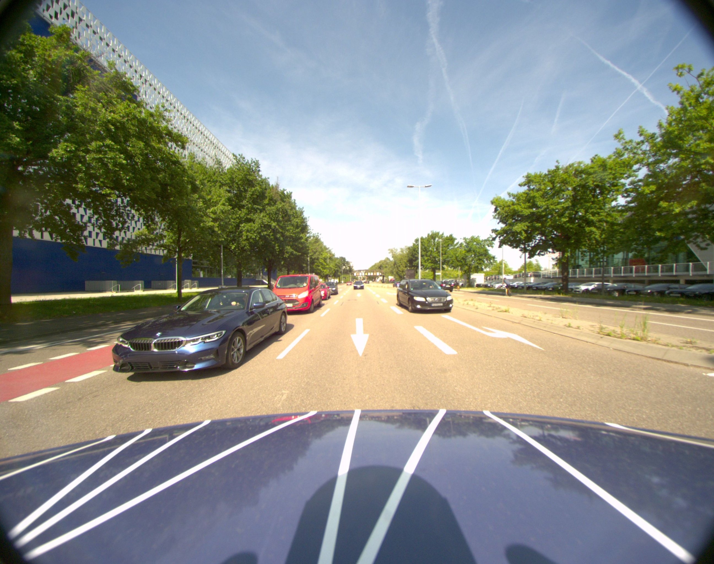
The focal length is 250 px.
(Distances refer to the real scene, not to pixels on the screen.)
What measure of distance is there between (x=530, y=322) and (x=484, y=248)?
35.8 metres

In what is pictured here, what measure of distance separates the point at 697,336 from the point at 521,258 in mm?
23302

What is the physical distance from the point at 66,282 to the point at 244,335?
3217 cm

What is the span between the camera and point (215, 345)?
165 inches

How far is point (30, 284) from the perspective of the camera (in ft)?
70.1

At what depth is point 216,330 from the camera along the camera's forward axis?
4.30m

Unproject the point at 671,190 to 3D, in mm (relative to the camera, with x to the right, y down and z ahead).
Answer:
(15129, -4539, 12108)

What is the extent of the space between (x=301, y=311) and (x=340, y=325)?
2738 mm

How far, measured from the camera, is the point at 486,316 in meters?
9.82

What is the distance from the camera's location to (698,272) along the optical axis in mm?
26352

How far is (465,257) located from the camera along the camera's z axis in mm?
40329

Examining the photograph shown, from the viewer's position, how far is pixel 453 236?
60.0 m

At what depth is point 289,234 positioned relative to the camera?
3620cm

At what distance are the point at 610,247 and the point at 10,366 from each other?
90.2 feet

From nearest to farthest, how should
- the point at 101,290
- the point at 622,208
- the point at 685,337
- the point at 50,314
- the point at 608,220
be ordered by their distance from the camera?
the point at 685,337
the point at 50,314
the point at 622,208
the point at 608,220
the point at 101,290

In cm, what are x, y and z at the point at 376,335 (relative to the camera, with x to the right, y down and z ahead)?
(54, 152, 746)

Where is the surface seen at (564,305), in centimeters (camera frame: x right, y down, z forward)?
(1345, 132, 1633)

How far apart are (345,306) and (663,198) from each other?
1744cm

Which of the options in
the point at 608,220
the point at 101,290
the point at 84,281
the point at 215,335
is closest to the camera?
the point at 215,335

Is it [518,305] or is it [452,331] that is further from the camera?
[518,305]

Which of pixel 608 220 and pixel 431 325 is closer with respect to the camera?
pixel 431 325

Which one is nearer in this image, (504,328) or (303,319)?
(504,328)

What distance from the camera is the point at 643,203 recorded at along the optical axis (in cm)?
1335
